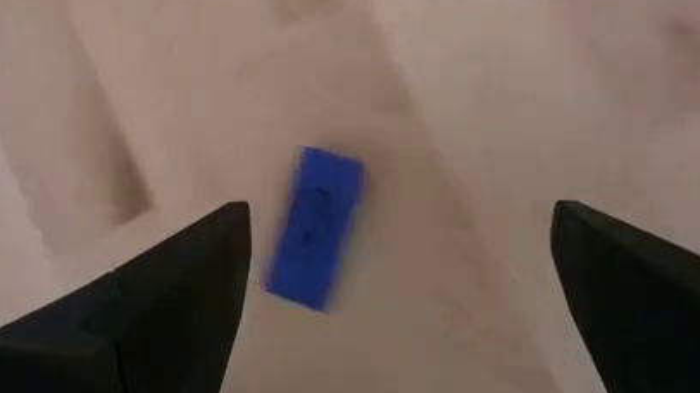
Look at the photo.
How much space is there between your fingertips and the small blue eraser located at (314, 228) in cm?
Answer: 6.5
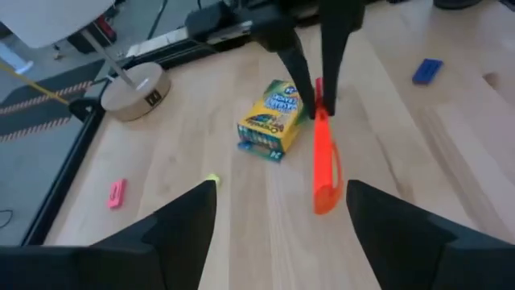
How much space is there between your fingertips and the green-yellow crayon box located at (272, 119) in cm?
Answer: 24.4
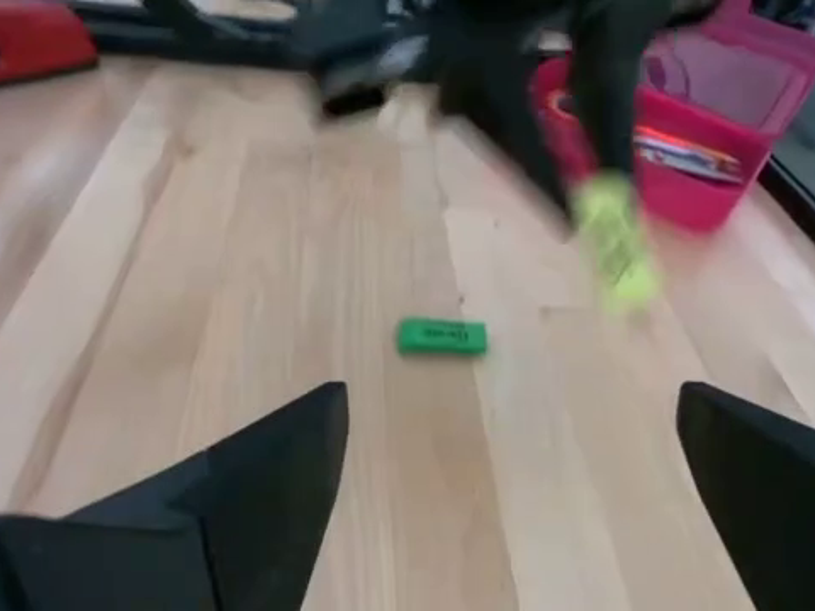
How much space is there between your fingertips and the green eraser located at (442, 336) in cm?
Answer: 19.1
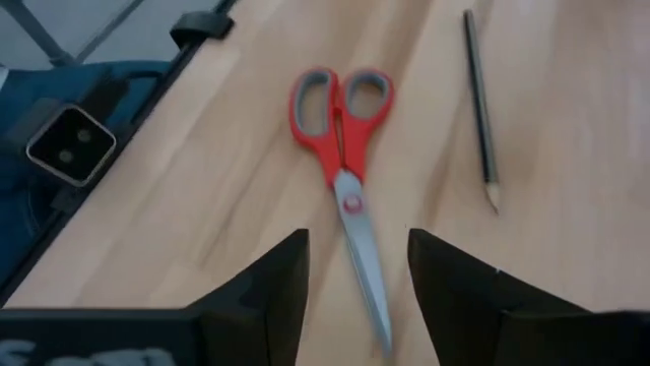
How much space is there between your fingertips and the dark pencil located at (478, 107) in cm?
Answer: 15.6
